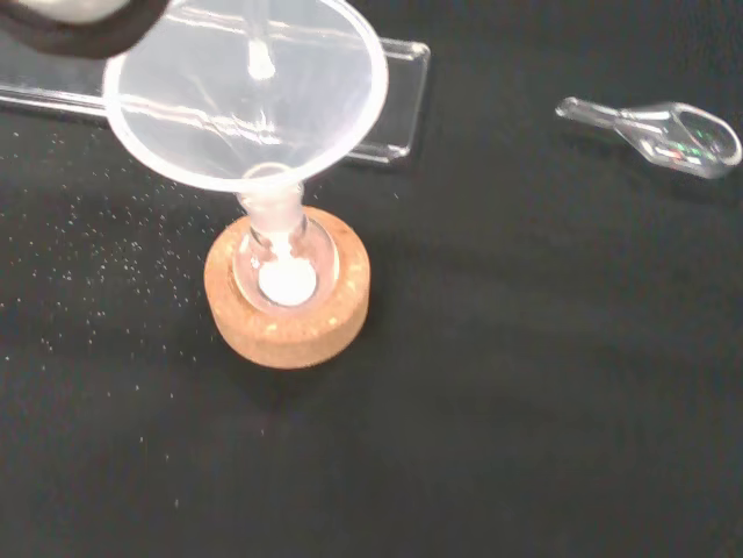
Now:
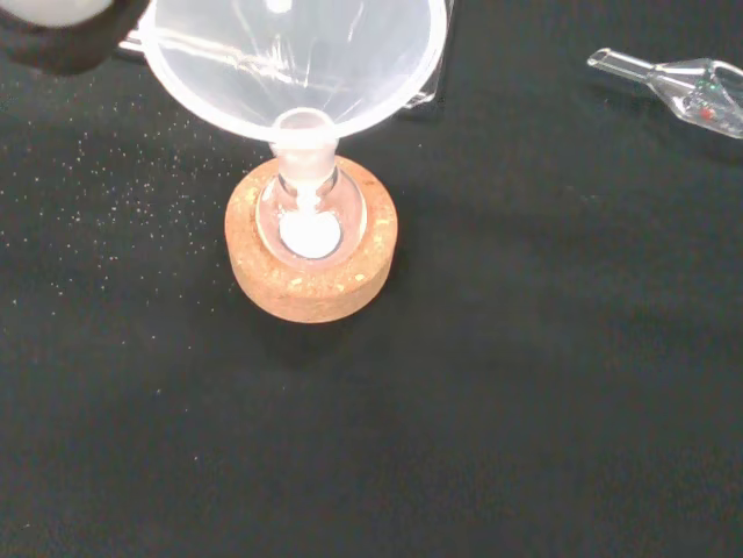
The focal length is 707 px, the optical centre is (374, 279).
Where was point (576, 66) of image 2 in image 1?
[545, 116]
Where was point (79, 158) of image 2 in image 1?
[71, 221]
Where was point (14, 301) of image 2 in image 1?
[7, 358]
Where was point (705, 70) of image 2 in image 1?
[669, 114]
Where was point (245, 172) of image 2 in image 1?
[226, 227]
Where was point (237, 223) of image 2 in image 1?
[215, 275]
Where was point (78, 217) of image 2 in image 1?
[69, 277]
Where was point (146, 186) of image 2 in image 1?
[134, 245]
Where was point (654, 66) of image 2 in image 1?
[619, 113]
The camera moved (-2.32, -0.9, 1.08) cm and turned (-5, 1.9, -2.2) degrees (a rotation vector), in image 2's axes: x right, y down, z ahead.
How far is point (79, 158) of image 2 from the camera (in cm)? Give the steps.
Match in image 1: (71, 221)
Lens distortion: small
With the camera's turn undone = (71, 221) rotated by (5, -1.9, 2.2) degrees = (43, 144)
Disparity in x = 43 − 79 = -36 px
Pixels from centre = 43 − 374 = -331 px
Depth = (focal length × move right − pixels from centre × move ahead) ÷ disparity = (707 × (-2.32) − (-331) × 1.08) ÷ (-36) = (-1640.24 − (-357.48)) ÷ (-36) = -1282.76 ÷ (-36) = 35.6 cm
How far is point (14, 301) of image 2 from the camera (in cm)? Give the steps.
Match in image 1: (7, 358)
Lens distortion: small
With the camera's turn undone = (7, 358) rotated by (5, -1.9, 2.2) degrees = (-23, 282)
Disparity in x = -23 − 14 = -37 px
Pixels from centre = -23 − 374 = -397 px
Depth = (focal length × move right − pixels from centre × move ahead) ÷ disparity = (707 × (-2.32) − (-397) × 1.08) ÷ (-37) = (-1640.24 − (-428.76)) ÷ (-37) = -1211.48 ÷ (-37) = 32.7 cm
